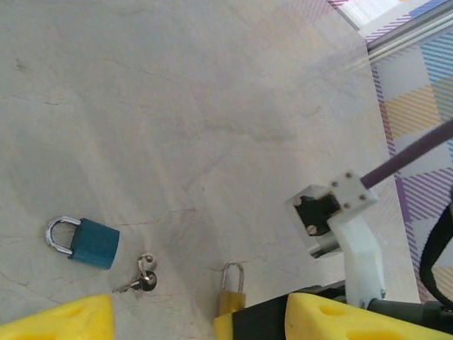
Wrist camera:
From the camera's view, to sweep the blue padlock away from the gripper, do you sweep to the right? no
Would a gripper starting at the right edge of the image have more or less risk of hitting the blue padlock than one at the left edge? less
